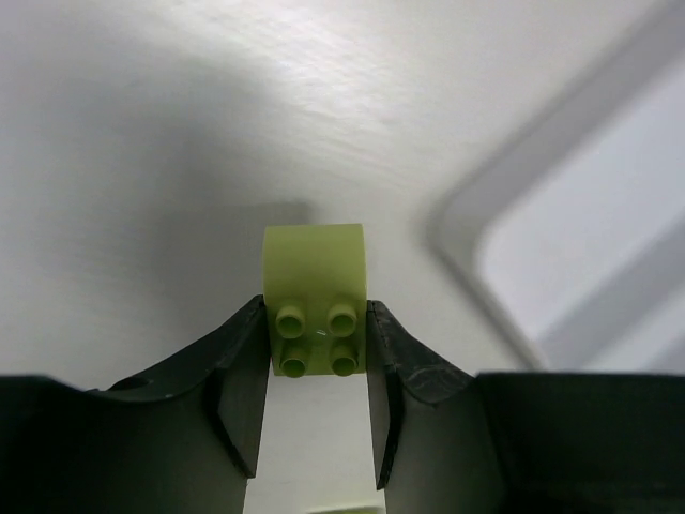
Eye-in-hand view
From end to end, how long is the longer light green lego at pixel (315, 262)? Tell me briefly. Estimated 48 mm.
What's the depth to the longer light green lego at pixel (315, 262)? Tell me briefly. About 128 mm from the camera.
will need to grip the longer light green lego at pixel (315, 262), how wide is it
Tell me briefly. Maybe 31 mm.
